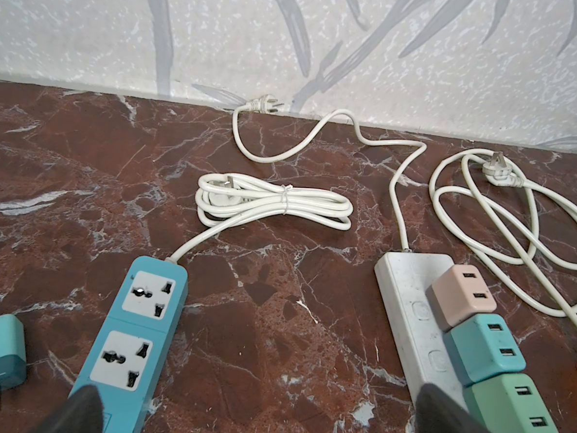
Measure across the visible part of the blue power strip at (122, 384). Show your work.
True span ≈ 5.3 cm
Edges: (80, 370), (152, 395)
Span in pixels = sqrt((152 - 80)^2 + (395 - 370)^2) = 76 px
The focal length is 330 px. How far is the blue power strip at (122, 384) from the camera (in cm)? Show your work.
Distance from the camera = focal length * true span / span in pixels = 330 * 5.3 / 76 = 23.0 cm
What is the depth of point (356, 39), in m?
0.455
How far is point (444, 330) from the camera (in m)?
0.291
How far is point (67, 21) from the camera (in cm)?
41.9
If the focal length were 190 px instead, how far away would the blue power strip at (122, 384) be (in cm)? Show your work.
Distance from the camera = focal length * true span / span in pixels = 190 * 5.3 / 76 = 13.2 cm
